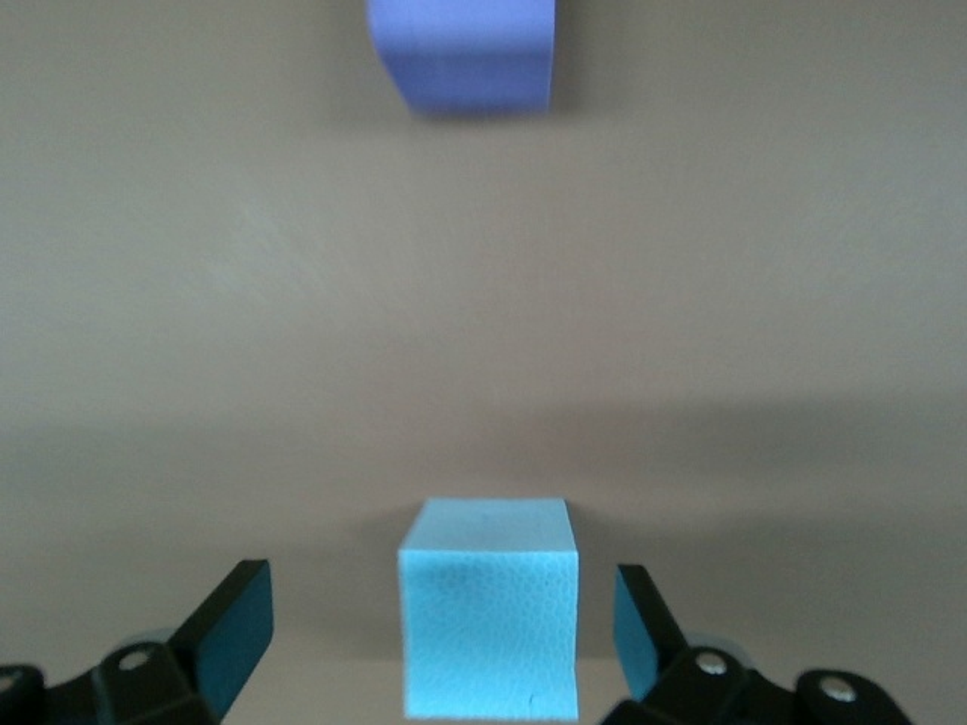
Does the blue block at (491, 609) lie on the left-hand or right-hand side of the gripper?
Easy: right.

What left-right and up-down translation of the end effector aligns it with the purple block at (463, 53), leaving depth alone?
You'd go 0.3 centimetres to the right and 15.9 centimetres up.

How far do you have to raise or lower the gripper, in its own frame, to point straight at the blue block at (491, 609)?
Looks like 2.3 centimetres down.

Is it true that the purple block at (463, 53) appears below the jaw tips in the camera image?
No.

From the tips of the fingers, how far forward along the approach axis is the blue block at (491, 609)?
Something like 2.4 centimetres.

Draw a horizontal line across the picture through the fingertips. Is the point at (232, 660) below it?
Yes.

